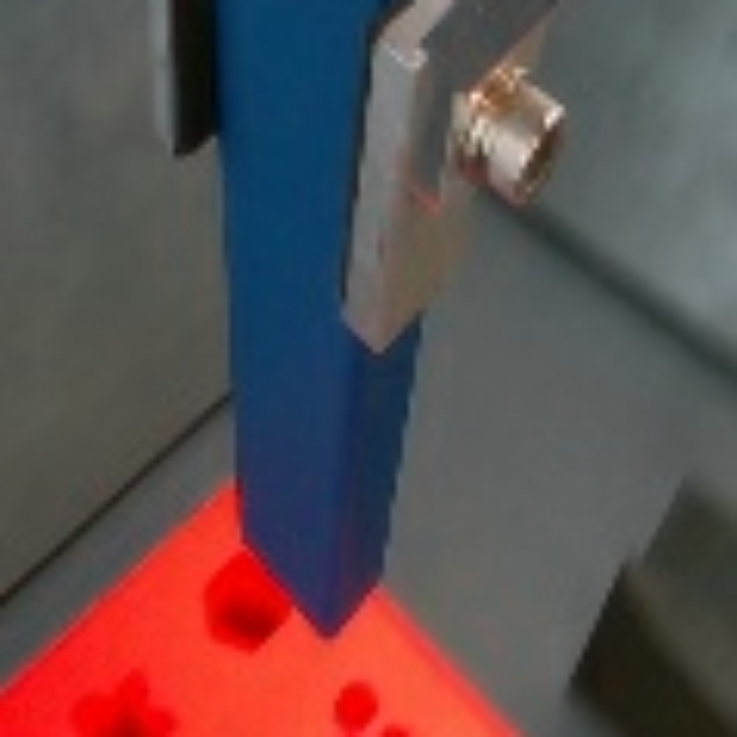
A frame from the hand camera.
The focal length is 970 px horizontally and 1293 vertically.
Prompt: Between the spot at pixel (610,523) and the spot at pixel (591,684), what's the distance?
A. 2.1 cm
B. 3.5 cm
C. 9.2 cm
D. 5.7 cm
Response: C

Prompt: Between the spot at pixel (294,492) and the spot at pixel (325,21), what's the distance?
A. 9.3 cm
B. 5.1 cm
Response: A

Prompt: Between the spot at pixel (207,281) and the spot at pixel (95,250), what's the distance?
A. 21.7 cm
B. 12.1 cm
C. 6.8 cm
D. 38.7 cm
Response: C

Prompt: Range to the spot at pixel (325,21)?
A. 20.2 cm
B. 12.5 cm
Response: B

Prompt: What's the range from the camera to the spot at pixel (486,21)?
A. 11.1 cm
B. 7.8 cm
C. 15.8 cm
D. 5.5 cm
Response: A

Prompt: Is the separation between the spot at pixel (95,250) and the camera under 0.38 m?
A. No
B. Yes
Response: A

